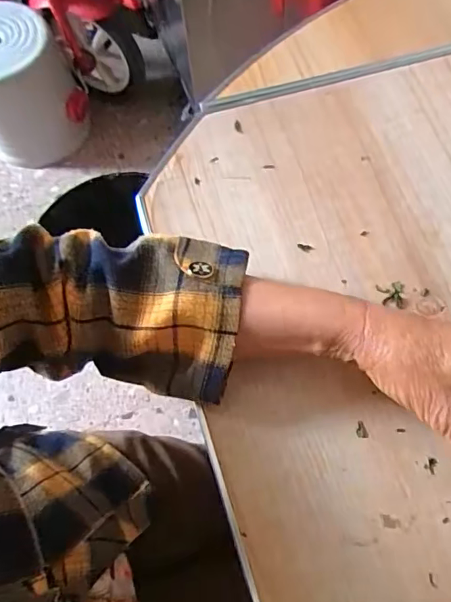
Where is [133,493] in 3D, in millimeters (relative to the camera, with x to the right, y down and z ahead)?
(-90, 190, 473)

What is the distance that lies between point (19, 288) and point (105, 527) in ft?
0.781

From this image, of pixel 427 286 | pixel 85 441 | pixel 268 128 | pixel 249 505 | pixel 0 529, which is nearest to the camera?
pixel 0 529

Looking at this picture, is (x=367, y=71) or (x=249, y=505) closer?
(x=249, y=505)

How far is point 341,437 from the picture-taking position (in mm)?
306

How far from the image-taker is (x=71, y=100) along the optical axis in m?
1.372

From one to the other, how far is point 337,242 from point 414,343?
135 mm

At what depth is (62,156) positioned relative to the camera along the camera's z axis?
139.3 centimetres

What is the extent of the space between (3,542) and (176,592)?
0.325m

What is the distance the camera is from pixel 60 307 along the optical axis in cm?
29.7

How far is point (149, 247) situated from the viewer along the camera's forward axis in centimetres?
30.3

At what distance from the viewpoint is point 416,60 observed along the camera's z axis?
44.2 cm

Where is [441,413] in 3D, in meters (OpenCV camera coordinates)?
(0.114, 0.060, 0.247)

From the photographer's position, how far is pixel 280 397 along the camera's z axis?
1.030 feet

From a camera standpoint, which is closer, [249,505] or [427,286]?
[249,505]

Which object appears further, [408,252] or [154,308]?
[408,252]

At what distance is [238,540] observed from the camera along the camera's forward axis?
28.8cm

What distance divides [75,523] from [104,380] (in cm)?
74.1

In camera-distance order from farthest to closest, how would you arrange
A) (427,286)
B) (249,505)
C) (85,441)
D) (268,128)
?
1. (85,441)
2. (268,128)
3. (427,286)
4. (249,505)

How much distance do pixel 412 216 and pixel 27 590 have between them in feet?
1.170

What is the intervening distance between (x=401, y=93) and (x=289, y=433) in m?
0.307

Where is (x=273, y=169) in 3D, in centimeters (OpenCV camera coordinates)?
(3.9, -10.5, 39.8)

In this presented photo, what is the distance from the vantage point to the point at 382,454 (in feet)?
0.990
